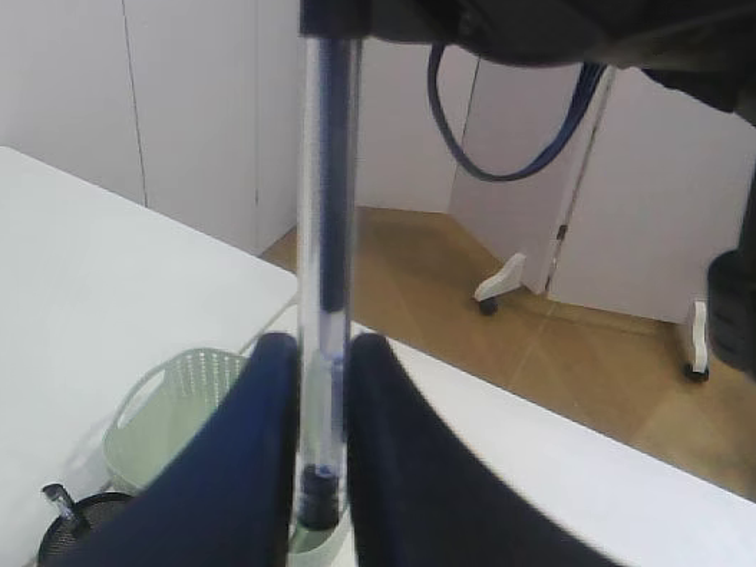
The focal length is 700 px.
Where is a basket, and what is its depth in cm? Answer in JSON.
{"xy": [154, 424], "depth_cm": 64.7}
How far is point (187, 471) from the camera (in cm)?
7.8
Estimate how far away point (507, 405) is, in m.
0.741
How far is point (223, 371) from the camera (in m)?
0.672
